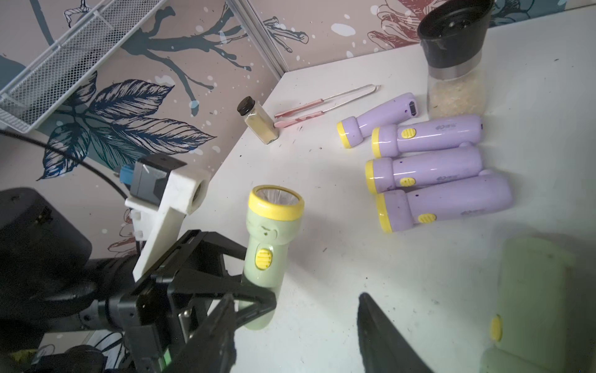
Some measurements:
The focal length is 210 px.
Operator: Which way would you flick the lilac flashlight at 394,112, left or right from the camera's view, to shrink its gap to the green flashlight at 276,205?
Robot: Left.
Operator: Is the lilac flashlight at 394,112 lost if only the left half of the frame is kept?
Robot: Yes.
